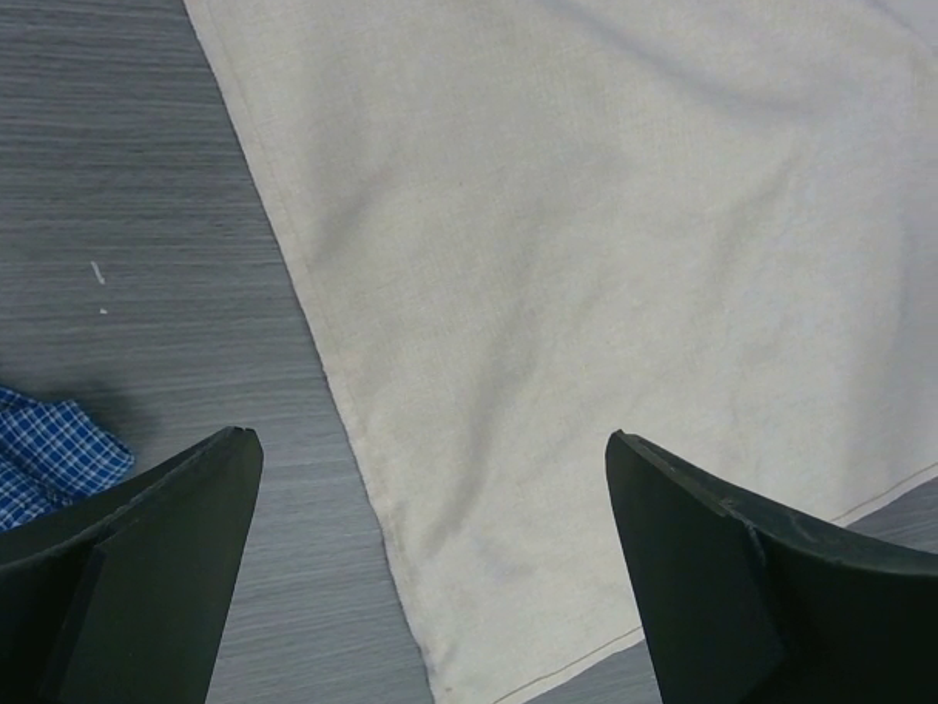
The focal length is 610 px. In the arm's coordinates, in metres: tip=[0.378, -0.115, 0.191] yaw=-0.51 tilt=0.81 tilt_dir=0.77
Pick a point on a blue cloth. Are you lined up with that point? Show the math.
Blue cloth: at (28, 456)
Spot straight below the gripper: (339, 366)
Gap right in the picture ≈ -0.136 m
Gap up in the picture ≈ -0.031 m
Picture right, in the arm's axes = (cos(yaw), sin(yaw)) = (cos(-0.51), sin(-0.51)) = (0.873, -0.488)
Picture up, in the arm's axes = (-sin(yaw), cos(yaw)) = (0.488, 0.873)
Move = gap right × picture right + gap up × picture up = -0.136 × (0.873, -0.488) + (-0.031) × (0.488, 0.873) = (-0.134, 0.039) m
Goal = tip + move = (0.378, -0.115) + (-0.134, 0.039) = (0.244, -0.076) m
Distance to move = √((-0.134)² + 0.039²) = 0.140 m
Lined up (within 0.02 m)? 0.140 ≥ 0.02, so no
